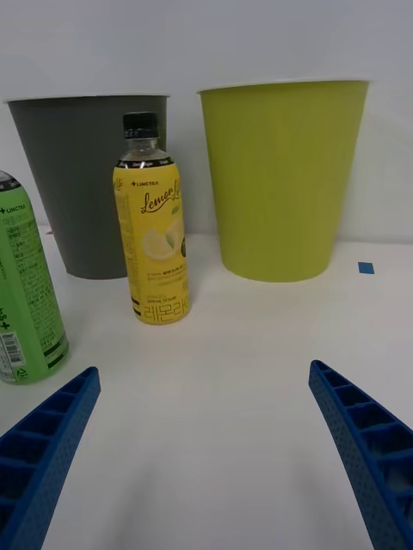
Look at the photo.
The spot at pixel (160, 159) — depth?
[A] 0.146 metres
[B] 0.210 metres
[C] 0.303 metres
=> [C] 0.303 metres
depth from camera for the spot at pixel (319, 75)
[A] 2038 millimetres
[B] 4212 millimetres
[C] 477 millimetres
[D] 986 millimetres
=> [C] 477 millimetres
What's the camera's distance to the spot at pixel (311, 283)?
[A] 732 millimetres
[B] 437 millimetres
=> [B] 437 millimetres
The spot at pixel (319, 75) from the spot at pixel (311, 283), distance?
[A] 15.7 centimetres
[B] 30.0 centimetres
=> [B] 30.0 centimetres
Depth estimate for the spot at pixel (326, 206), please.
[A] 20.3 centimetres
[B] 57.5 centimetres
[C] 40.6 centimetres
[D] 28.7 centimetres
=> [C] 40.6 centimetres
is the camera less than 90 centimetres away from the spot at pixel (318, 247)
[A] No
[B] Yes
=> [B] Yes
